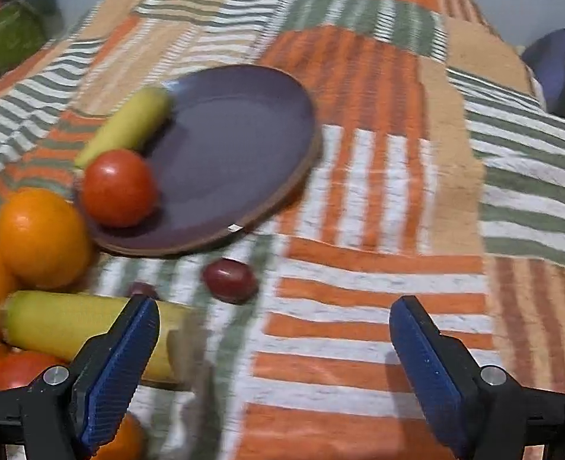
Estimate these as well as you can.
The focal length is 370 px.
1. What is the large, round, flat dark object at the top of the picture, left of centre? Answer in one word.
Plate
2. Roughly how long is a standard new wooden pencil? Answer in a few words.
About 19 centimetres
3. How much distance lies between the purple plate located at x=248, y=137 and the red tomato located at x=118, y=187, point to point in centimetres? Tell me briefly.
Best guess: 10.1 centimetres.
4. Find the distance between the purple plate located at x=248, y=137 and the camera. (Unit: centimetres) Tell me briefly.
Somewhere near 25.7 centimetres.
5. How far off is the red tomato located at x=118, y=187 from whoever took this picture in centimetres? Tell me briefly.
Depth: 19.7 centimetres.
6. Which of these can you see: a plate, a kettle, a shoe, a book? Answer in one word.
Plate
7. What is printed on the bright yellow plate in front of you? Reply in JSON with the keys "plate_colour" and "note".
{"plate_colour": "dark greyish purple", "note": "The plate is not bright yellow, and it looks plain with no print visible."}
